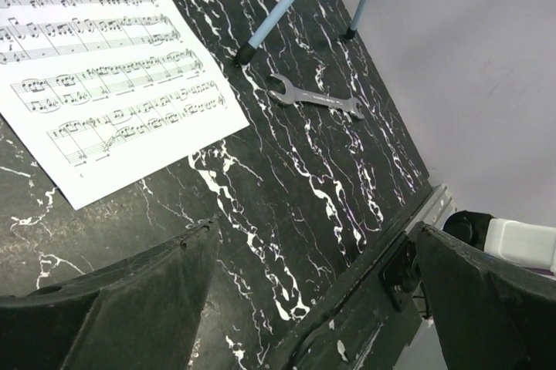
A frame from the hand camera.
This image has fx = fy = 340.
Query: I need the approach-axis distance from the fingertips to the silver wrench. Answer in centimeters. No need to be exact.
Result: The silver wrench is 33 cm ahead.
Query: The silver wrench is on the left or the right of the end effector?
Result: Pretty sure it's left.
